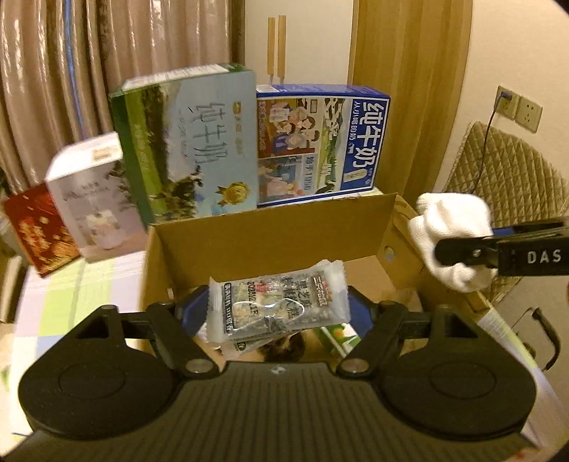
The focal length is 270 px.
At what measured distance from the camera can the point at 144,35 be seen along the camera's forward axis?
0.829 m

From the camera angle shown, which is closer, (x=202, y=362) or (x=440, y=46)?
(x=202, y=362)

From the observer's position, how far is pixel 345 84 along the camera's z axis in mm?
534

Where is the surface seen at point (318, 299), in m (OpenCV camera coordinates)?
(0.021, 0.040, 0.141)

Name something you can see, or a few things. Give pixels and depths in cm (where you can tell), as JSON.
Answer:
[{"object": "open cardboard box", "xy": [270, 231], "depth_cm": 33.4}, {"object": "blue milk carton", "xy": [319, 142], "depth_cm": 47.8}, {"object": "white box", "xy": [92, 195], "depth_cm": 32.4}, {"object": "red box", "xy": [36, 235]}, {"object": "green milk carton", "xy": [192, 142], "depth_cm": 35.0}, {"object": "clear plastic snack packet", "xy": [277, 302]}]

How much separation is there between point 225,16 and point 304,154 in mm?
976

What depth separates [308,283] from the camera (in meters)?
0.148

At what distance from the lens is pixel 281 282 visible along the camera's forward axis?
14.9 centimetres

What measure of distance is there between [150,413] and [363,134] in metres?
0.540

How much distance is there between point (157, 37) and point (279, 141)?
94.2cm

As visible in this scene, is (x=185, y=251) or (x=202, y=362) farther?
(x=185, y=251)

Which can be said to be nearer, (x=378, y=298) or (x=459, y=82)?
(x=378, y=298)

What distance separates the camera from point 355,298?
122 millimetres

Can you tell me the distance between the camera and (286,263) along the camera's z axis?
38.5 cm

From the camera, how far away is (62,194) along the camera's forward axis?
295 mm

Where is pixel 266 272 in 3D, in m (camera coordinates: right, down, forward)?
(-0.019, 0.069, 0.387)

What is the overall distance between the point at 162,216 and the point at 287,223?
213mm

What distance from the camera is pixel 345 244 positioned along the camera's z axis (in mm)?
389
